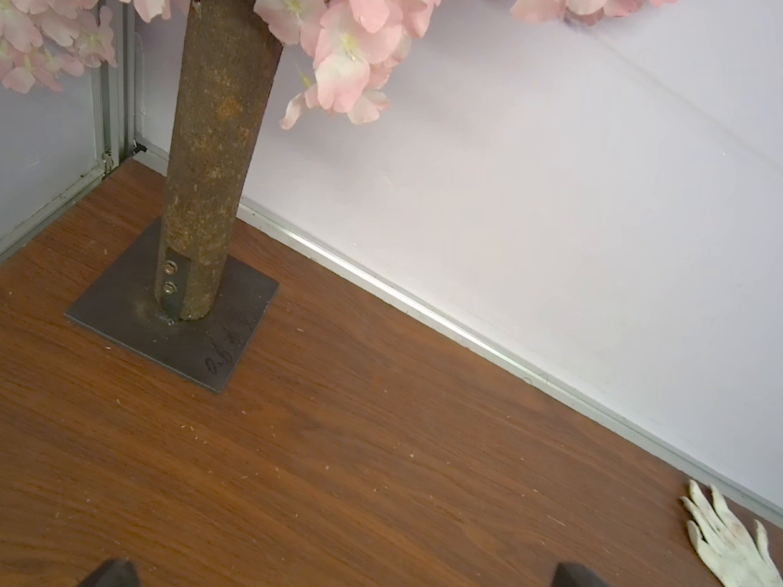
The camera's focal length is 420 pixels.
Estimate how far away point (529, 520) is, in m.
0.425
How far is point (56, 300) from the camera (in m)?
0.359
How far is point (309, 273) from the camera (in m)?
0.492
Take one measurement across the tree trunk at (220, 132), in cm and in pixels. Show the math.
Real size ≈ 5.1 cm
Opposite edges: (174, 126), (256, 138)
Apparent size = √((256 − 174)² + (138 − 126)²) = 83 px
